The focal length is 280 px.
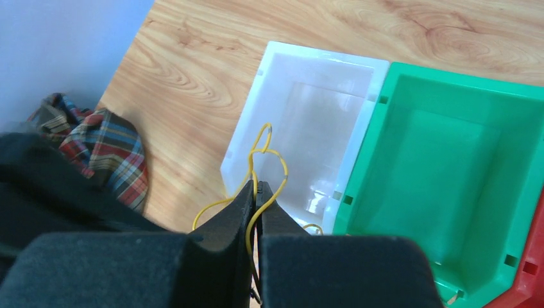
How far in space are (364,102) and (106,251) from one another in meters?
0.235

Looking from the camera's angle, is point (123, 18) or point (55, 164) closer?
point (55, 164)

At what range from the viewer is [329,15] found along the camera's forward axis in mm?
349

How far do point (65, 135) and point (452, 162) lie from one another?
0.503 m

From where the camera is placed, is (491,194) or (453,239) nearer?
(491,194)

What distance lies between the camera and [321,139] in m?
0.323

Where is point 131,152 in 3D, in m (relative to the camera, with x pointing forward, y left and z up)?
(0.397, 0.199, 0.000)

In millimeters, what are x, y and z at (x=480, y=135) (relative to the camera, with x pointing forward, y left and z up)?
(267, -206, 17)

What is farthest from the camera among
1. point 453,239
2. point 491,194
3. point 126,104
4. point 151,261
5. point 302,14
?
point 126,104

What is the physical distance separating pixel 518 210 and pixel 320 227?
0.153 m

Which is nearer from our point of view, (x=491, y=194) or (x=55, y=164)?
(x=55, y=164)

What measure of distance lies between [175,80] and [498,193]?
412 millimetres

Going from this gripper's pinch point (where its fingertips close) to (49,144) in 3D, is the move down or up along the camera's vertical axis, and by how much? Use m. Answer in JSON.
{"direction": "up", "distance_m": 0.024}

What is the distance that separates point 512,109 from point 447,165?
0.074 m

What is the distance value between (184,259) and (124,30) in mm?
570

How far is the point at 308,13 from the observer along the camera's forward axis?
360 millimetres

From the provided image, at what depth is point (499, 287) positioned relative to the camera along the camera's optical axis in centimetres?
18.6

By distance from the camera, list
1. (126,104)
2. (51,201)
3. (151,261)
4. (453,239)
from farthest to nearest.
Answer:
(126,104), (453,239), (51,201), (151,261)

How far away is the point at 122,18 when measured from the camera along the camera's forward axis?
18.92 inches

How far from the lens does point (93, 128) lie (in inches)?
15.66

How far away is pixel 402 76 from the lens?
23.1 centimetres

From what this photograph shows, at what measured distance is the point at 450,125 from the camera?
10.93 inches

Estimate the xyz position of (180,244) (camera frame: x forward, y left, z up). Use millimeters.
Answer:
(35, 11, -12)

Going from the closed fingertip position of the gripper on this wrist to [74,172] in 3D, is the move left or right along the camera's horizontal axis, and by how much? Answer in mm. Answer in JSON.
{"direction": "left", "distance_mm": 96}

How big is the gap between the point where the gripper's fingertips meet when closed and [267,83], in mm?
161

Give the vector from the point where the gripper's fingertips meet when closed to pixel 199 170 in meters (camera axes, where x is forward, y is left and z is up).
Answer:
(0.231, 0.091, -0.005)

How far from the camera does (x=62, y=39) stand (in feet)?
1.401
